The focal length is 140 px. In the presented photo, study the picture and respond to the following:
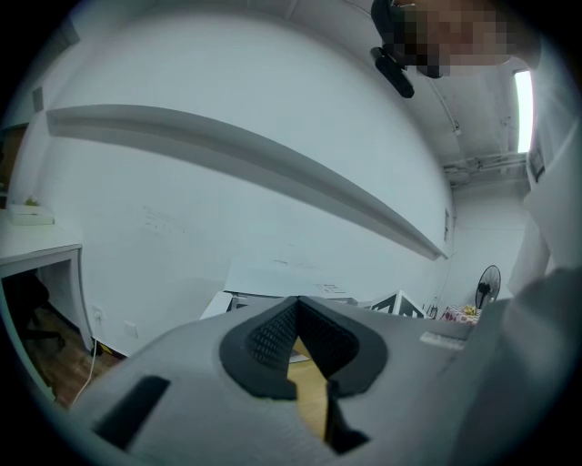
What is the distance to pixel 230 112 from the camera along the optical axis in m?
0.442

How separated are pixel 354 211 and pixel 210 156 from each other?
89.3cm

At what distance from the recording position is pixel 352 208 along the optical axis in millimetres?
859

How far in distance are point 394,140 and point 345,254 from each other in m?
0.992

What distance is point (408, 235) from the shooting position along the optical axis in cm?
117.0

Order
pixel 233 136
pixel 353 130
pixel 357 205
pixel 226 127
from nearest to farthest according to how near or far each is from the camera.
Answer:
pixel 226 127, pixel 233 136, pixel 353 130, pixel 357 205

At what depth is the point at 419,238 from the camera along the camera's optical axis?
1202mm

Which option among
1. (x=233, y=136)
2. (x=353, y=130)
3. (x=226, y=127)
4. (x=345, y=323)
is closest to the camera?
(x=345, y=323)

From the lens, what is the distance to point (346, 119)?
647 mm

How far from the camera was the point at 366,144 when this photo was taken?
70.6cm

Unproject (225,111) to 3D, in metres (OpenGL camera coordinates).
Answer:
(-0.285, 0.509, -0.434)

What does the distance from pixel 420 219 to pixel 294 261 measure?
1.271 meters

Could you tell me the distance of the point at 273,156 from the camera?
0.628 m

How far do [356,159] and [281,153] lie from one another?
1.398 ft

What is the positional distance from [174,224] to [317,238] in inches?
29.03

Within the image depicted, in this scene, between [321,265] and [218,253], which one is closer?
[218,253]

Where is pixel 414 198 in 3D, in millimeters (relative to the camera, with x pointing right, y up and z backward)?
(1063, 288, -951)

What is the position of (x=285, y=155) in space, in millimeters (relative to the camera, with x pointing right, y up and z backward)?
(-35, 364, -600)

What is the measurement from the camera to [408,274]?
1.236 m

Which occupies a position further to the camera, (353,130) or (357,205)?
(357,205)

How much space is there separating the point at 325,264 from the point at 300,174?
54.2 centimetres

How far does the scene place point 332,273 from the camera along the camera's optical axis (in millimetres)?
829

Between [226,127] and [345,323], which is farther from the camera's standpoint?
[226,127]
